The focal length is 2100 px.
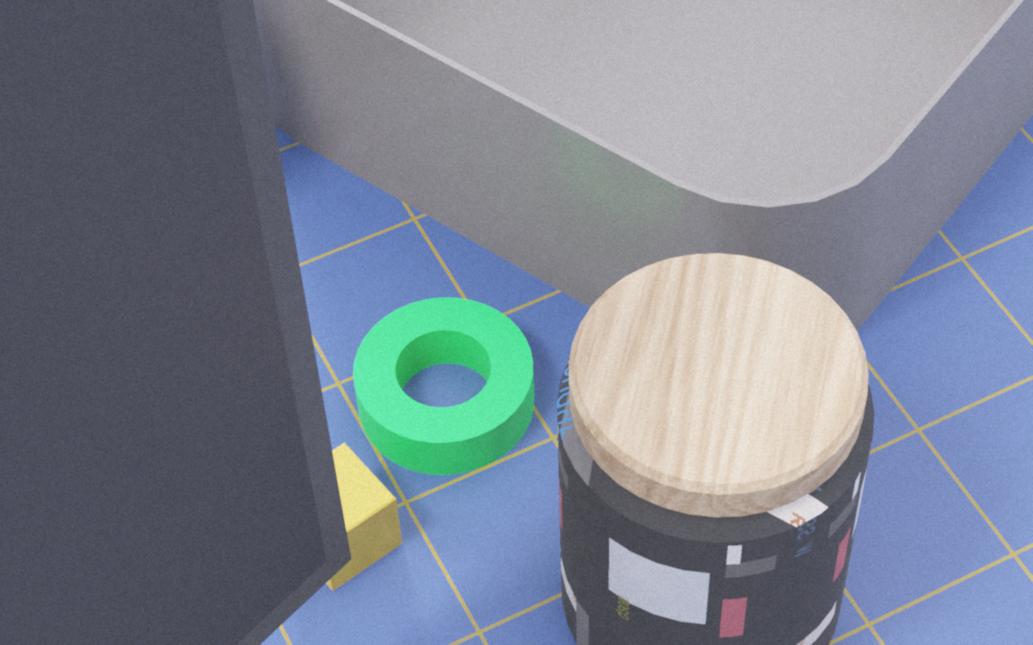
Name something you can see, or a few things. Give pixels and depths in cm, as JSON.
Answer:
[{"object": "jar", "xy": [711, 457], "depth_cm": 54.8}]

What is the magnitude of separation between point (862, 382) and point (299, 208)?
0.902ft

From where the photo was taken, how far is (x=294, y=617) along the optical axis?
0.664 meters

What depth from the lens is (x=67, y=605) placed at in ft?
1.603

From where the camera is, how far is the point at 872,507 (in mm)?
683

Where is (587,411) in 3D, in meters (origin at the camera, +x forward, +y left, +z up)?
(0.558, -0.019, -0.024)

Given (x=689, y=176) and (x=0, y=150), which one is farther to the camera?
(x=689, y=176)

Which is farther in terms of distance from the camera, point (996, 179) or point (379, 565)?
point (996, 179)

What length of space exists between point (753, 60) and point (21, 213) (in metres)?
0.450

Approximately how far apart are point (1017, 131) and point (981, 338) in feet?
0.319

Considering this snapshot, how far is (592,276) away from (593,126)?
8.5 centimetres

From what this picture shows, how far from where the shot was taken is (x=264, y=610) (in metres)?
0.568

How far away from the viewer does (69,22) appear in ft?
1.254

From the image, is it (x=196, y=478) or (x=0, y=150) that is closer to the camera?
(x=0, y=150)

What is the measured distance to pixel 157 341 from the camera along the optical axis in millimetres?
459

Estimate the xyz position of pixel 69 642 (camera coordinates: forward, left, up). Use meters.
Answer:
(0.498, 0.106, -0.076)

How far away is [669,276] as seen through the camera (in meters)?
0.585

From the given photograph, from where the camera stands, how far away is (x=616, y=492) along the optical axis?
22.12 inches
